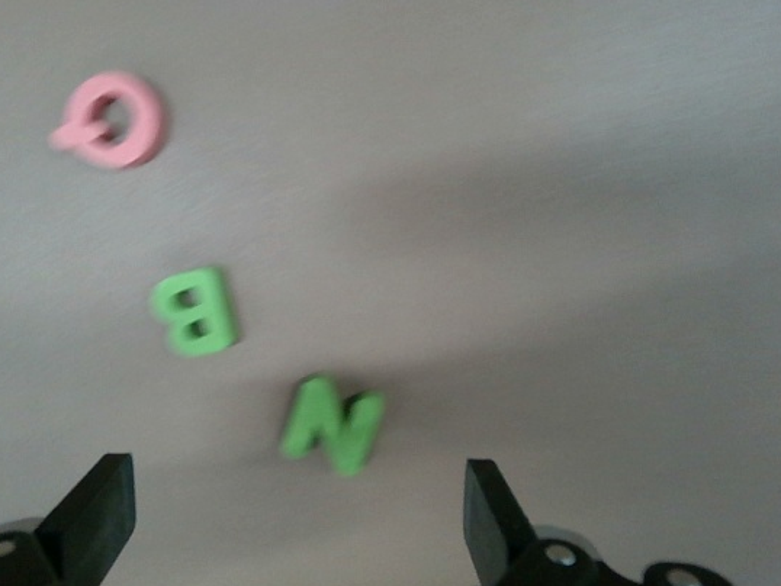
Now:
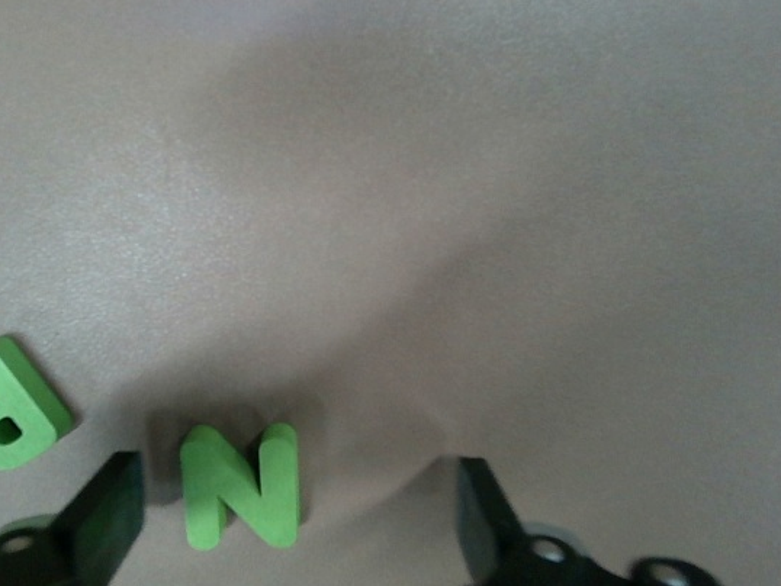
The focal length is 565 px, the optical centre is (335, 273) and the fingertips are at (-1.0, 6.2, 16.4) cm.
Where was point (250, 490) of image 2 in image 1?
[336, 429]
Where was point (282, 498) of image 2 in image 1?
[359, 441]
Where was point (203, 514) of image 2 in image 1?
[298, 434]
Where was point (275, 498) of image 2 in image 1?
[353, 439]
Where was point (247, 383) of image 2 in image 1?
[362, 359]
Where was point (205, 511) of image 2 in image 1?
[300, 433]
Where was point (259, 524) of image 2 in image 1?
[334, 453]
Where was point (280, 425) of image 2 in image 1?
[377, 392]
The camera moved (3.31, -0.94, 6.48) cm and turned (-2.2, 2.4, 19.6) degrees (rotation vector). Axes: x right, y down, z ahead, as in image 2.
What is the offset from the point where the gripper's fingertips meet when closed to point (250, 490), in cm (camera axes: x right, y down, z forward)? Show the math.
Match in image 1: (336, 429)
Lens distortion: small
Without the rotation = (336, 429) rotated by (2.2, -2.4, -19.6) degrees = (361, 401)
Disparity in x = 361 − 250 = 111 px
Pixels from centre = 361 − 335 = 26 px
Depth = (focal length × move right − pixels from centre × move ahead) / disparity = (565 × 3.31 − 26 × 6.48) / 111 = (1870.15 − 168.48) / 111 = 1701.67 / 111 = 15.3 cm
Right of the camera = (x − centre x) × depth / focal length = (250 − 335) × 15.3 / 565 = -2.3 cm
Down from the camera = (y − centre y) × depth / focal length = (490 − 273) × 15.3 / 565 = 5.9 cm
Offset = (right, down, depth) − fingertips = (-2.3, 5.9, 15.3) − (-1.0, 6.2, 16.4) = (-1.3, -0.3, -1.1) cm
If I closed now, would that point be between the fingertips? yes
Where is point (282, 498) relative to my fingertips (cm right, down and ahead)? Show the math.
Match in image 1: (359, 441)
Lens distortion: small
Without the rotation = (359, 441) rotated by (2.2, -2.4, -19.6) degrees = (386, 404)
Disparity in x = 386 − 282 = 104 px
Pixels from centre = 386 − 335 = 51 px
Depth = (focal length × move right − pixels from centre × move ahead) / disparity = (565 × 3.31 − 51 × 6.48) / 104 = (1870.15 − 330.48) / 104 = 1539.67 / 104 = 14.8 cm
Right of the camera = (x − centre x) × depth / focal length = (282 − 335) × 14.8 / 565 = -1.4 cm
Down from the camera = (y − centre y) × depth / focal length = (498 − 273) × 14.8 / 565 = 5.9 cm
Offset = (right, down, depth) − fingertips = (-1.4, 5.9, 14.8) − (-1.0, 6.2, 16.4) = (-0.4, -0.3, -1.6) cm
If I closed now, would that point be between the fingertips? yes
